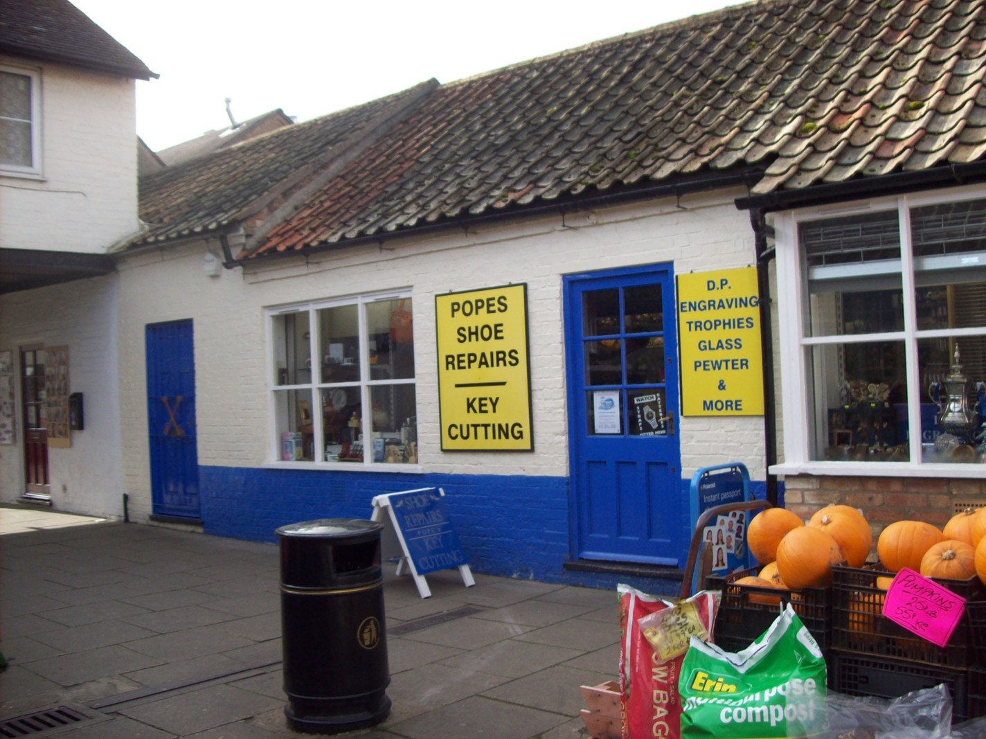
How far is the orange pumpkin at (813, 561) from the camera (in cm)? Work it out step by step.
Edge pixels: (775, 557), (843, 558)
Real span ≈ 28.3 cm
Apparent span = √((843 − 775)² + (558 − 557)²) = 68 px
Focal length ≈ 960 px
Distance from the camera = focal length × real span ÷ apparent span = 960 × 28.3 ÷ 68 = 399.5 cm
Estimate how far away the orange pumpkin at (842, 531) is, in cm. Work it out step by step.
Edge pixels: (814, 513), (864, 564)
Real span ≈ 32.6 cm
Apparent span = √((864 − 814)² + (564 − 513)²) = 71 px
Distance from the camera = focal length × real span ÷ apparent span = 960 × 32.6 ÷ 71 = 440.8 cm
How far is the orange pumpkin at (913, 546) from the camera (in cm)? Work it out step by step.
Edge pixels: (878, 538), (944, 538)
Real span ≈ 28.5 cm
Apparent span = 944 − 878 = 66 px
Distance from the camera = focal length × real span ÷ apparent span = 960 × 28.5 ÷ 66 = 414.5 cm
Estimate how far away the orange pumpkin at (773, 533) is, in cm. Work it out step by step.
Edge pixels: (796, 514), (758, 562)
Real span ≈ 29.6 cm
Apparent span = √((796 − 758)² + (562 − 514)²) = 61 px
Distance from the camera = focal length × real span ÷ apparent span = 960 × 29.6 ÷ 61 = 465.8 cm
